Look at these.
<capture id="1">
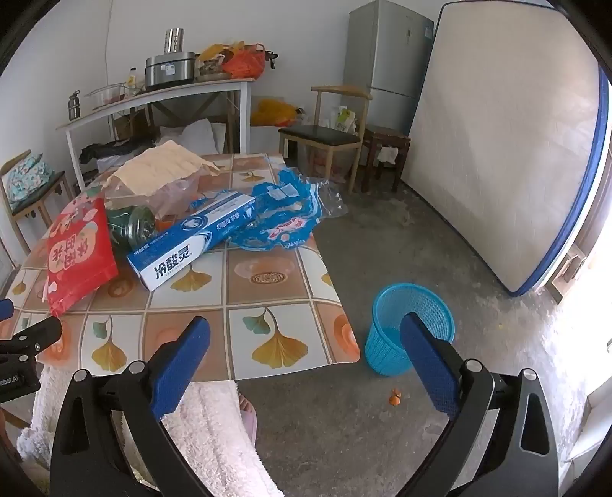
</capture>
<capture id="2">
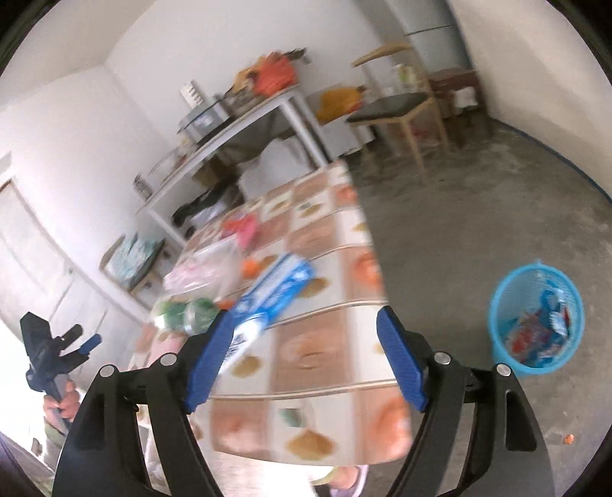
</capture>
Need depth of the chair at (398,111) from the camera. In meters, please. 0.884
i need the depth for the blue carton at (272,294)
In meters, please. 0.294
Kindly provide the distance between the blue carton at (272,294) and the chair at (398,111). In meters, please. 1.037
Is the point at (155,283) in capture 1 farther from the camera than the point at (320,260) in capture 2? Nope
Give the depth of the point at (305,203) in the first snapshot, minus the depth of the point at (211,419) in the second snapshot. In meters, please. 0.187
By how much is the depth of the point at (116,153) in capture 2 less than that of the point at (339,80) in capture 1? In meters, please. 0.345
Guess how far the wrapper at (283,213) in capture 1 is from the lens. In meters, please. 0.375
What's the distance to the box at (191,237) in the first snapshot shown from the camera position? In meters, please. 0.265
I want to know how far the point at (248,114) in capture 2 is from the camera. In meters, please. 0.875
